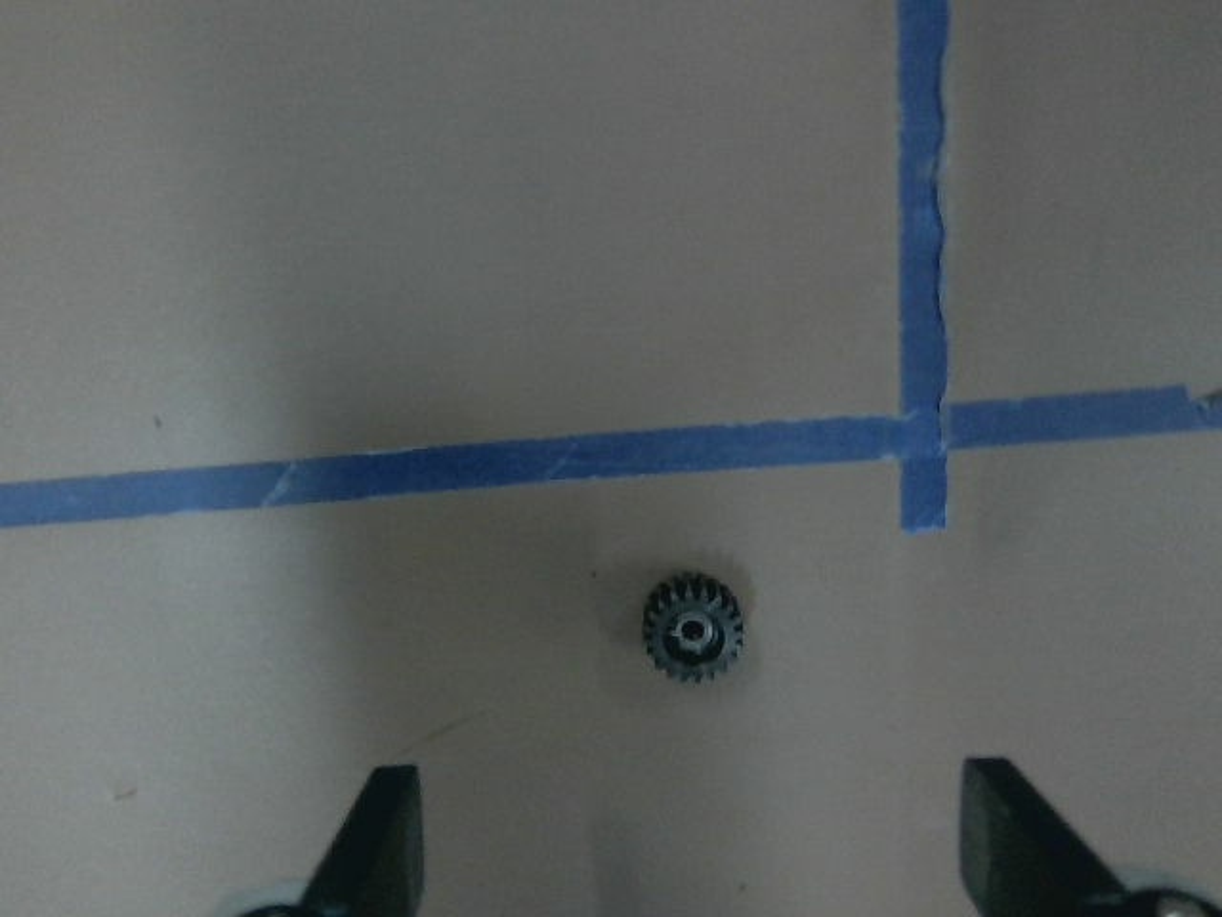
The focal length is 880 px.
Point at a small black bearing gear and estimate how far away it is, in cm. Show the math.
Location: (694, 616)
Edge pixels: (693, 574), (693, 679)
Apparent span = 679 − 574 = 105 px
Real span ≈ 2.3 cm
Distance from the camera = focal length × real span / apparent span = 880 × 2.3 / 105 = 19.3 cm
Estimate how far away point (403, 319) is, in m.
0.185
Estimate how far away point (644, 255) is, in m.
0.180
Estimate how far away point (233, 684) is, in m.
0.205
